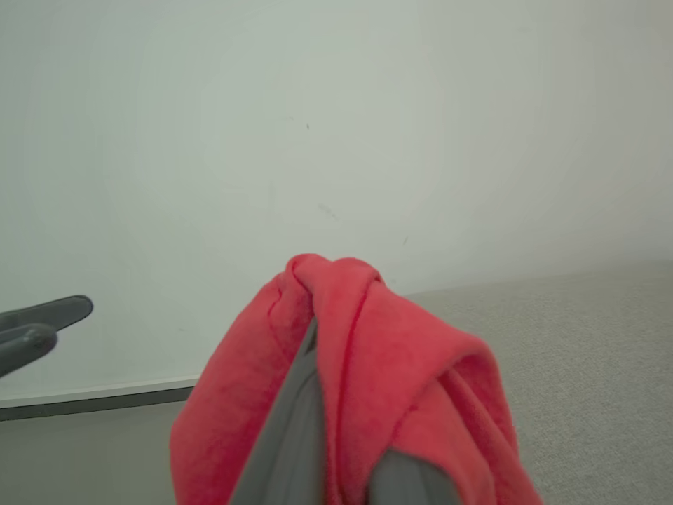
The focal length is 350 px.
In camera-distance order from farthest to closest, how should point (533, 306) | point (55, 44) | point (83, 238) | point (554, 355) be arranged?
point (83, 238)
point (55, 44)
point (533, 306)
point (554, 355)

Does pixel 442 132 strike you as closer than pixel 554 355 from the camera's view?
No

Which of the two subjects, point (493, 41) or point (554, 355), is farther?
point (493, 41)

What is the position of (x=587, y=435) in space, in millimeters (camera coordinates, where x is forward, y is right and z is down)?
(242, 196, 143)

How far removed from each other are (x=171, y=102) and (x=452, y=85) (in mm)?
504

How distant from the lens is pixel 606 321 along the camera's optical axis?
357 mm

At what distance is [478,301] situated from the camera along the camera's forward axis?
0.454 metres

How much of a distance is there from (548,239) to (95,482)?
1.081m

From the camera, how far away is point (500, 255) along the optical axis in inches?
30.19

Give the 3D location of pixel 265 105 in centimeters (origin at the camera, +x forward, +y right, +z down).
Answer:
(63.9, -12.6, -26.1)

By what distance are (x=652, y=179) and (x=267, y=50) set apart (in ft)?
2.777

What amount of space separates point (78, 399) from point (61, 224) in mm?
428

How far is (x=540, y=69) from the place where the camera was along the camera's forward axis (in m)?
0.640

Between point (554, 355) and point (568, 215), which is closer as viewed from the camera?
point (554, 355)

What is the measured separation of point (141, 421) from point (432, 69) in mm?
978

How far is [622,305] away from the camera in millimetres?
382

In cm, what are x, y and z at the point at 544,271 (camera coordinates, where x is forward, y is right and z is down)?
(77.0, 48.5, 4.4)

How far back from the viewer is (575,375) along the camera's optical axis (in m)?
0.297

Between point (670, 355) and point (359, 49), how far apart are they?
0.619 metres

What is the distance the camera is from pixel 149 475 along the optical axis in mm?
650

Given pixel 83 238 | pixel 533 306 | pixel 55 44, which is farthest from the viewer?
pixel 83 238

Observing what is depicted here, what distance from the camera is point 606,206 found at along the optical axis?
28.99 inches

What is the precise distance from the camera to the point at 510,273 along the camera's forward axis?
30.38 inches
